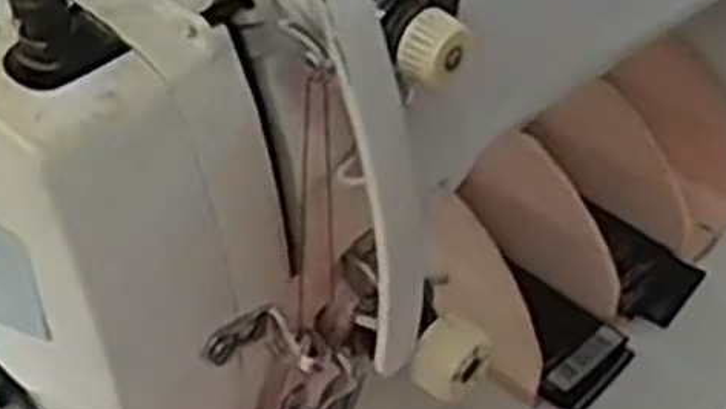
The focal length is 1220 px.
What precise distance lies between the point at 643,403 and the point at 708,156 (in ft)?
0.38

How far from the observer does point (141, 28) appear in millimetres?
224

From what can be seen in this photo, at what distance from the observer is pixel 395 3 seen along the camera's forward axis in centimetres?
23.8

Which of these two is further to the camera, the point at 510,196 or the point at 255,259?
the point at 510,196

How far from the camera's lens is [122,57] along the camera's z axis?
8.68 inches

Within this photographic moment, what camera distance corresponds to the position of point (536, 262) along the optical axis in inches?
18.08

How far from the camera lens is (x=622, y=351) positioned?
432 mm

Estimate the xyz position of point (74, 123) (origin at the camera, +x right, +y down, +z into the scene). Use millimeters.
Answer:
(-49, -14, 212)

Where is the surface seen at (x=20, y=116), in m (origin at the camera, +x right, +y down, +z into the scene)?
(-0.058, -0.015, 0.212)

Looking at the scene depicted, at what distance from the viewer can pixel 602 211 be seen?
483mm

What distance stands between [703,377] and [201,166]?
0.889 ft

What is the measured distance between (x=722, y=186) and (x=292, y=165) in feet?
0.97

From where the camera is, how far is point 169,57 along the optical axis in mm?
222

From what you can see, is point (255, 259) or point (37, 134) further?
point (255, 259)

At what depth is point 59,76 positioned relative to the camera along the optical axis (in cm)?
21.8

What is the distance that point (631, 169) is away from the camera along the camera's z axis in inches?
18.34

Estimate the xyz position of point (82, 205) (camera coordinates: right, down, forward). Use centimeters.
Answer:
(-4.9, 0.0, 21.4)

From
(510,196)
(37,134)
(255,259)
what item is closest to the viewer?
(37,134)

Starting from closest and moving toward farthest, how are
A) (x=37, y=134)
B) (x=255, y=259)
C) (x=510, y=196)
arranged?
(x=37, y=134), (x=255, y=259), (x=510, y=196)

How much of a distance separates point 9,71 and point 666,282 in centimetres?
30.4

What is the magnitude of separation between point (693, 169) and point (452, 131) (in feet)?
0.82

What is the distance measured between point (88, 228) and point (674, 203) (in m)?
0.30
